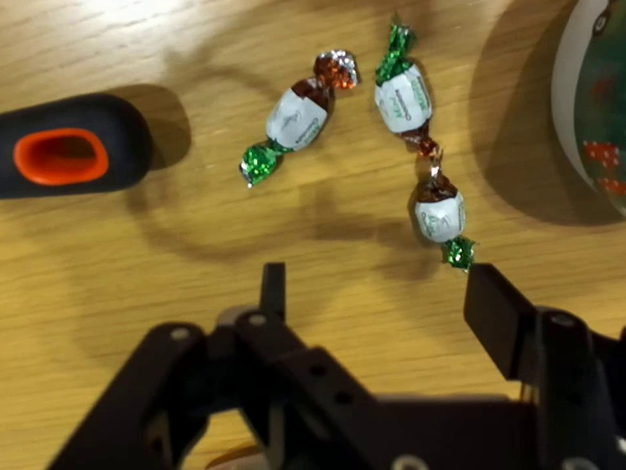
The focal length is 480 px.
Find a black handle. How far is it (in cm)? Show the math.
Pixel: (62, 147)
Opposite edges: (17, 110), (32, 196)
Size in the image = √((32 − 17)² + (196 − 110)²) = 87 px
True size ≈ 3.2 cm
Distance = focal length × true size ÷ size in the image = 480 × 3.2 ÷ 87 = 17.7 cm
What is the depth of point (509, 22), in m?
0.18
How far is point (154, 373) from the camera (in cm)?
10.0
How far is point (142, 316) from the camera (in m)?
0.25
